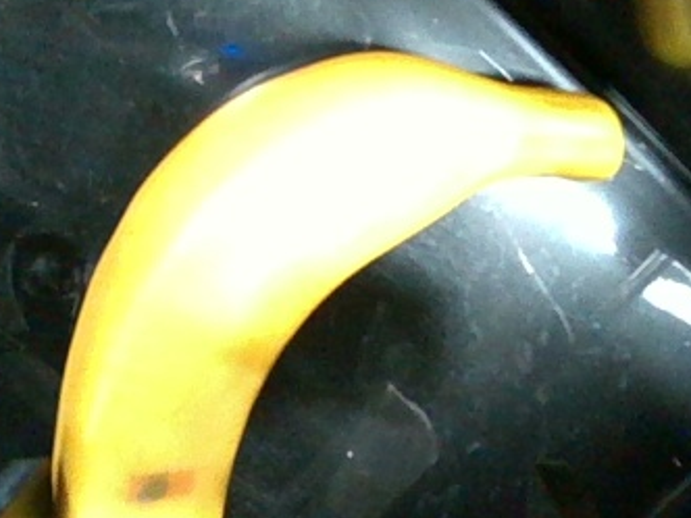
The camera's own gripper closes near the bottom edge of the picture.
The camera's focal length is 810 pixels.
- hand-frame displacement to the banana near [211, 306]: Left: 1.2cm, then up: 4.7cm, then back: 2.0cm
